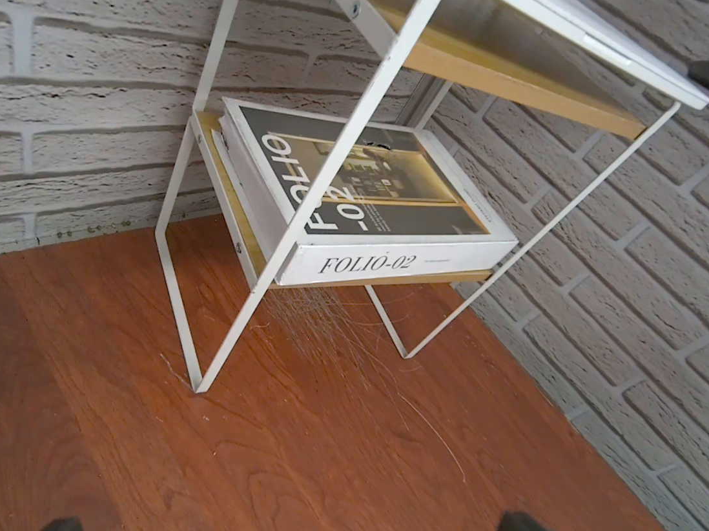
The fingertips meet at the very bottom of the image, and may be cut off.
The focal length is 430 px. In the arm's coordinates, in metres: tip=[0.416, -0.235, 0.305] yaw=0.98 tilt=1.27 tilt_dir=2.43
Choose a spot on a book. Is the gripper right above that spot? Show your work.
Book: pixel (367, 264)
Where the gripper would land: below the image
Gap right in the image ≈ 0.107 m
Gap up in the image ≈ 0.227 m
Image right, in the arm's axes = (cos(yaw), sin(yaw)) = (cos(0.98), sin(0.98)) = (0.557, 0.830)
Image up, in the arm's axes = (-sin(yaw), cos(yaw)) = (-0.830, 0.557)
Move = gap right · image right + gap up · image up = 0.107 · (0.557, 0.830) + 0.227 · (-0.830, 0.557) = (-0.129, 0.215) m
Goal = tip + move = (0.416, -0.235) + (-0.129, 0.215) = (0.287, -0.020) m
Distance to move = √((-0.129)² + 0.215²) = 0.251 m
Lined up (within 0.02 m)? 0.251 ≥ 0.02, so no
